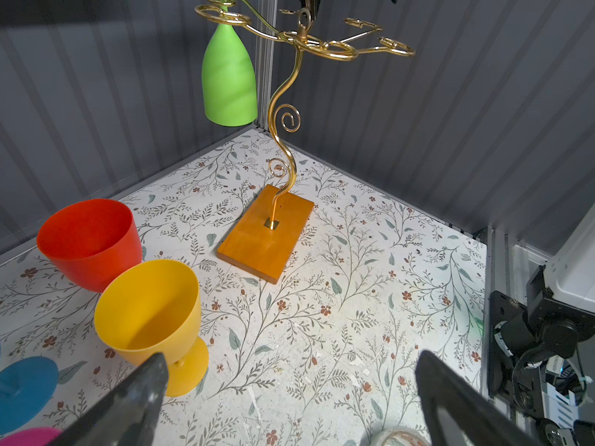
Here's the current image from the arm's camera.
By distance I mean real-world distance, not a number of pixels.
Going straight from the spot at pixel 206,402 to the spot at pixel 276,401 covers 3.5 inches.
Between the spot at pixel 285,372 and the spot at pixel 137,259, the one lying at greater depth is the spot at pixel 285,372.
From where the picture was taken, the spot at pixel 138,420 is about 3.1 inches away.
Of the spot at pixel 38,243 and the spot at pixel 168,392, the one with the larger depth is the spot at pixel 168,392.
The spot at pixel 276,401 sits 12.9 inches from the camera.
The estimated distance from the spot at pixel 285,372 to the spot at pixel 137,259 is 9.5 inches.
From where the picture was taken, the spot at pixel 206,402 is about 12.4 inches away.
